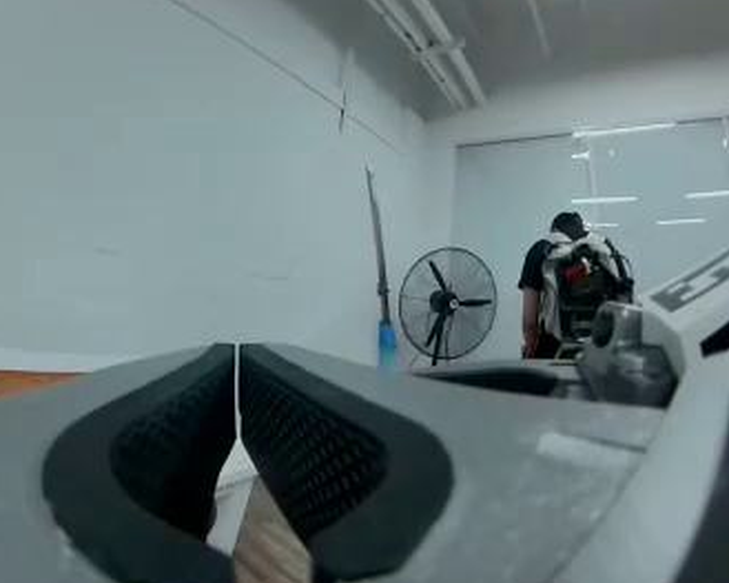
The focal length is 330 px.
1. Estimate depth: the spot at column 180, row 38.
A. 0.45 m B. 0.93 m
B. 0.93 m
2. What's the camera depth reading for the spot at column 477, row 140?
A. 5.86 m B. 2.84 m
B. 2.84 m
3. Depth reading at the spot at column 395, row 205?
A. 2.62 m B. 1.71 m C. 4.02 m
A. 2.62 m
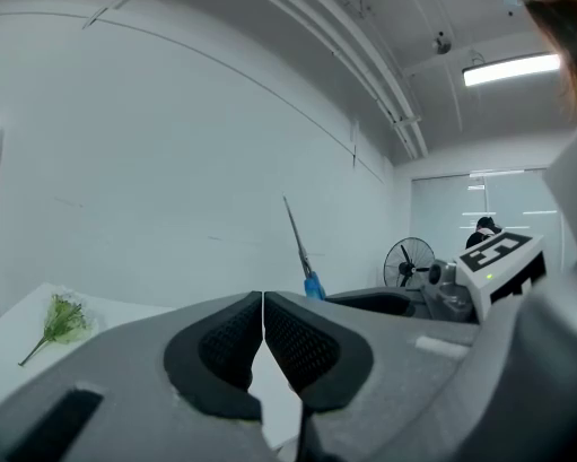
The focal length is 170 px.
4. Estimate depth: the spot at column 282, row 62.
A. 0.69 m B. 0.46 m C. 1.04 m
C. 1.04 m
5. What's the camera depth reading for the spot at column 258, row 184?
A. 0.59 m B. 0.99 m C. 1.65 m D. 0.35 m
B. 0.99 m
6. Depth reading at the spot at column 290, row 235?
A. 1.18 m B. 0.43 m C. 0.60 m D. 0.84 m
A. 1.18 m
